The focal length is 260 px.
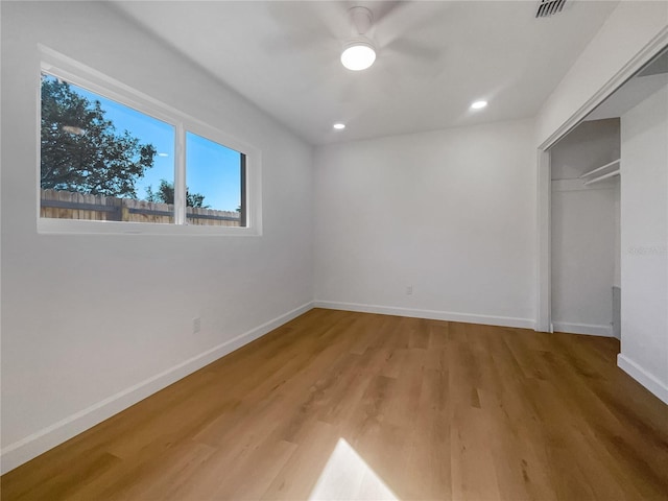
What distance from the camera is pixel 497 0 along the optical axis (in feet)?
5.29

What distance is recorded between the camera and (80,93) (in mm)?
1668

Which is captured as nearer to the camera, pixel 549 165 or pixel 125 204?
pixel 125 204

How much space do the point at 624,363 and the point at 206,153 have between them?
425cm

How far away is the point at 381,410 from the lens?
69.8 inches

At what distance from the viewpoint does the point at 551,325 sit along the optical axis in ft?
10.5

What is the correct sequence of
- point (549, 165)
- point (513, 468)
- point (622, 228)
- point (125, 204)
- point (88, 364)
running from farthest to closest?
1. point (549, 165)
2. point (622, 228)
3. point (125, 204)
4. point (88, 364)
5. point (513, 468)

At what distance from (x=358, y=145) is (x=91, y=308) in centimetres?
365

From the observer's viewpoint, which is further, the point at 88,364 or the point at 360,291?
the point at 360,291

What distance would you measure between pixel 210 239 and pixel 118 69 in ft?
4.38

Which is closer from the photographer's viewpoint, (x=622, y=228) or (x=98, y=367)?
(x=98, y=367)

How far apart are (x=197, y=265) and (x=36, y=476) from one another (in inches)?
56.6

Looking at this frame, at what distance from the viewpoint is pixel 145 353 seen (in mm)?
1897

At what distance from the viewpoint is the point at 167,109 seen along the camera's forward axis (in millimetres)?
2090

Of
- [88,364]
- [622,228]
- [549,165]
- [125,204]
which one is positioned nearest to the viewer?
[88,364]

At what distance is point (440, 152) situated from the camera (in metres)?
3.63

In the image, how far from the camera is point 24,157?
4.38ft

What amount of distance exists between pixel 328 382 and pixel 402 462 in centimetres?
86

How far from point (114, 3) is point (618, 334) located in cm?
542

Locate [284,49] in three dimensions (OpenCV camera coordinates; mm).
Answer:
(-388, -1571, 2039)

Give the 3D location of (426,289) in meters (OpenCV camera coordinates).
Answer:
(1.33, 0.56, 3.75)

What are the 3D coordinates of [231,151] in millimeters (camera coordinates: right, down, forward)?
(-1132, -1086, 2873)

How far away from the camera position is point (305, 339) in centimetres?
299
